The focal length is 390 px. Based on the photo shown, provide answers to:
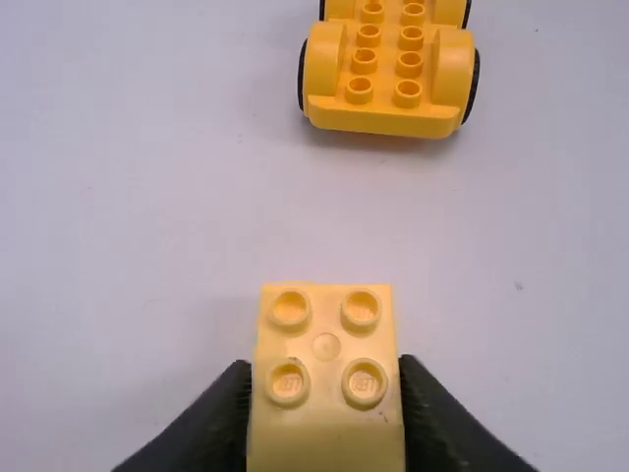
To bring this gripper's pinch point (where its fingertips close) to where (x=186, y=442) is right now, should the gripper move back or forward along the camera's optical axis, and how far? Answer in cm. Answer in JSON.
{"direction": "back", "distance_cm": 3.7}

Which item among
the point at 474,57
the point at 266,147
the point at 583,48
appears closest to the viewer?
the point at 474,57

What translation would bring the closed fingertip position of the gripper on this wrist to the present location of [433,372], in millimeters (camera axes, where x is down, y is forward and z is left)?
(1, 9, -30)

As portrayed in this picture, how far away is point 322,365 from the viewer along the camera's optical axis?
8.3 centimetres

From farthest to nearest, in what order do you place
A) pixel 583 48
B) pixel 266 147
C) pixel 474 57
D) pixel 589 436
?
pixel 583 48 > pixel 266 147 > pixel 474 57 > pixel 589 436

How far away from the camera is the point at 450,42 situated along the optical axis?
12.5 centimetres

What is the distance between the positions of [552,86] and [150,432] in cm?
19.3

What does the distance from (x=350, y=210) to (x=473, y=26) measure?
0.125m

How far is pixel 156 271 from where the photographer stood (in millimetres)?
121

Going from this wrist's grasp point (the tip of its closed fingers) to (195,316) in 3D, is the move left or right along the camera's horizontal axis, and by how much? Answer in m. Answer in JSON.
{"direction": "left", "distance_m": 0.038}

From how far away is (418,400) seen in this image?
73 mm

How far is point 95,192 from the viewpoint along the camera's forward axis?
13.8 cm

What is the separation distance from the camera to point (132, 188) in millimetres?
138

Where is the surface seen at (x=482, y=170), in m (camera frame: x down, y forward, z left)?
(-0.025, 0.139, -0.058)

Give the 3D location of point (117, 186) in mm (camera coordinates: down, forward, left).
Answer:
(-19, 139, 75)

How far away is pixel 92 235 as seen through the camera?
129 millimetres

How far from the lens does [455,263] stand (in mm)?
120

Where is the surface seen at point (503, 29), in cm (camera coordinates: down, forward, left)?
(-10.1, 18.2, -8.7)

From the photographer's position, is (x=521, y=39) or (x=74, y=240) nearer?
(x=74, y=240)

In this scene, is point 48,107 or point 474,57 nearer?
point 474,57

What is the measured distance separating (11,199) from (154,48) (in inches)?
3.69

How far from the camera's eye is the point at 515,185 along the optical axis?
13.5 cm

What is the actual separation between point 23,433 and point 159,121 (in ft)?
0.375

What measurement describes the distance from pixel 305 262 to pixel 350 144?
53 mm

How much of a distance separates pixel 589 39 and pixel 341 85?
131 mm

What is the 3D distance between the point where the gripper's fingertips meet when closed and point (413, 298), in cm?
3.7
